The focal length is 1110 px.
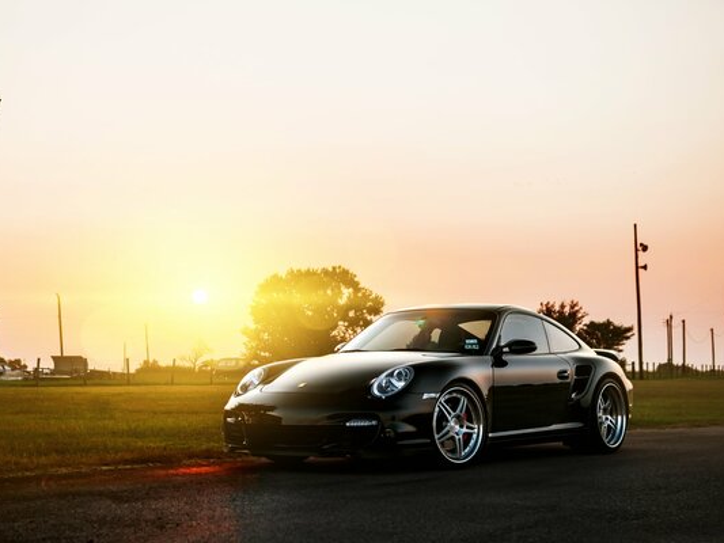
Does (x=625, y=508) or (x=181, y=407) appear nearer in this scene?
(x=625, y=508)

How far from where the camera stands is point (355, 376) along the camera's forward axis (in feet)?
31.3

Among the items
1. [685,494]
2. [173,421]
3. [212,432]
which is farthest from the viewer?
[173,421]

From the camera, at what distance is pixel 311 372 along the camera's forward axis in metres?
9.88

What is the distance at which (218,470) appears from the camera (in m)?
9.59

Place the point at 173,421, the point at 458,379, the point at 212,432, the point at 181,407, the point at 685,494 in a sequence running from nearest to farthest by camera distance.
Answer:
1. the point at 685,494
2. the point at 458,379
3. the point at 212,432
4. the point at 173,421
5. the point at 181,407

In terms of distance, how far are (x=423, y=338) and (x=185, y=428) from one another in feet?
20.2

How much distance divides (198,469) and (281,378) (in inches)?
42.7

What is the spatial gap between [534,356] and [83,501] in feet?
16.7

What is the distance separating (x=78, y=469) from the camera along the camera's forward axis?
32.1 feet

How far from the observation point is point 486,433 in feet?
33.0

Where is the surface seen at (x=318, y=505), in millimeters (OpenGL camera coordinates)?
(-290, -1562, -7385)

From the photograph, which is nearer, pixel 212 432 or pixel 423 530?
pixel 423 530

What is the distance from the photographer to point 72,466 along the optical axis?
1004 cm

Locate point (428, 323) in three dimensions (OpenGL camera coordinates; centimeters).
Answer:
(66, -52, -1099)

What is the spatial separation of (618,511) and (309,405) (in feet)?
9.85

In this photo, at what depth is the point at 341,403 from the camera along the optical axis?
9273mm

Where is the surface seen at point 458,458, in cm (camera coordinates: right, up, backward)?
(85, -164, -972)

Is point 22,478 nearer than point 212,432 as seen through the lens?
Yes

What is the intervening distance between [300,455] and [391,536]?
10.2 ft

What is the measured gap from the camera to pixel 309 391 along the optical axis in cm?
948

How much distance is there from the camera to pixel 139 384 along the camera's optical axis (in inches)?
2040

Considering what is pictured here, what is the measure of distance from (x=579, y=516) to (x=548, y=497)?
0.86 metres
